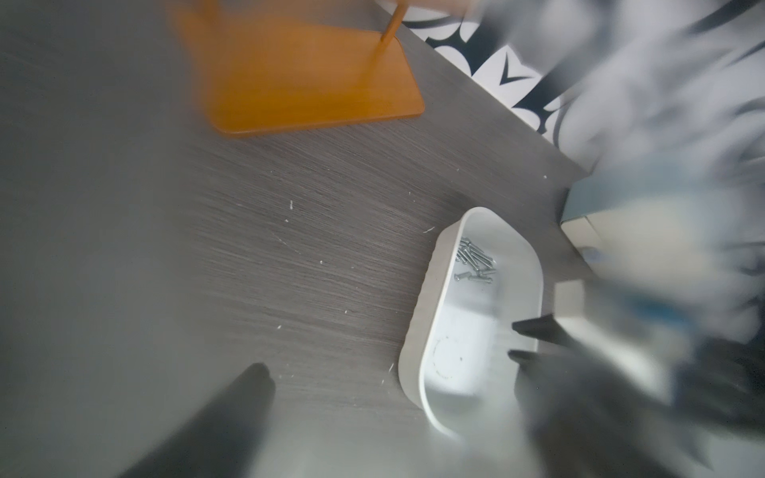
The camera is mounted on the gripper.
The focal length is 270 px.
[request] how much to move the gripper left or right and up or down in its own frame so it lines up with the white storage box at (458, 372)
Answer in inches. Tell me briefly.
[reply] You'd move 3.7 in right and 8.5 in down.
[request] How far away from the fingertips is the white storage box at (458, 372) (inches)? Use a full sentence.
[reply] The separation between the fingertips and the white storage box at (458, 372) measures 11.4 in.
